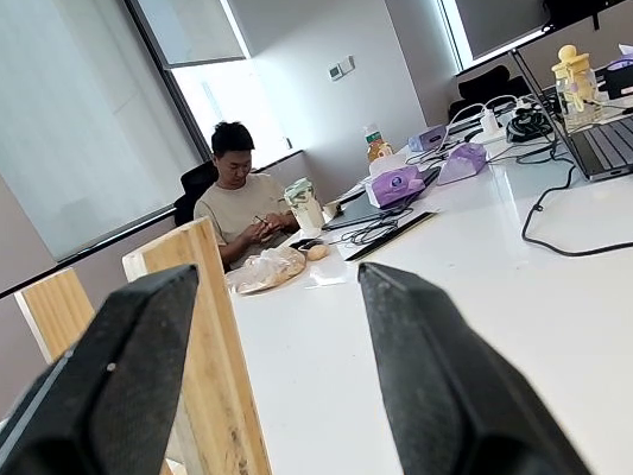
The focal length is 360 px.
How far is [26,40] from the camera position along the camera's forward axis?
4.914 feet

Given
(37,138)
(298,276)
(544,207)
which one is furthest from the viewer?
(37,138)

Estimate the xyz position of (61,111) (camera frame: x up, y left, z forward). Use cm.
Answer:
(56.8, 114.3, 155.7)

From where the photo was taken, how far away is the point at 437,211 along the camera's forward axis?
0.761m

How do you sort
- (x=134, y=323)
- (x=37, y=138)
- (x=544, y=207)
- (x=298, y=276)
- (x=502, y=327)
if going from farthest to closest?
(x=37, y=138), (x=298, y=276), (x=544, y=207), (x=502, y=327), (x=134, y=323)

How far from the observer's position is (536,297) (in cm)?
38.4

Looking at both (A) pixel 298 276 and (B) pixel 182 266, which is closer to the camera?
(B) pixel 182 266

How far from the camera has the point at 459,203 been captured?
2.480 ft

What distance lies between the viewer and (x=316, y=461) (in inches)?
11.50

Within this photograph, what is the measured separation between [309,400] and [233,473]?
0.220 metres

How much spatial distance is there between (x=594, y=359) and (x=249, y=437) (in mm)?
270

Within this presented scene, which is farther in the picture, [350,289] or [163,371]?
[350,289]

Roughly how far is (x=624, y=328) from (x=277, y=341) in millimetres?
374

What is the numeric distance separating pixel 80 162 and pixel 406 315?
1.896m

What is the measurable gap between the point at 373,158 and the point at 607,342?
785mm

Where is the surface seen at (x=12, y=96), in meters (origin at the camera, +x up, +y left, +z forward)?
(0.585, 1.258, 1.418)

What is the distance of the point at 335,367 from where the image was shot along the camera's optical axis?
401 millimetres

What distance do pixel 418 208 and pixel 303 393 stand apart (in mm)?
567

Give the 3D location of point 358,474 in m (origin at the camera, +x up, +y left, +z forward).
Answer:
(-0.177, -0.031, 0.267)

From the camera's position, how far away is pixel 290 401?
1.229 feet

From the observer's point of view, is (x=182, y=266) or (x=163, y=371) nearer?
(x=163, y=371)

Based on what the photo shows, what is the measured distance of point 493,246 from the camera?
52.6cm

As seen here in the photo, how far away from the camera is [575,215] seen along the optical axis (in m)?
0.512
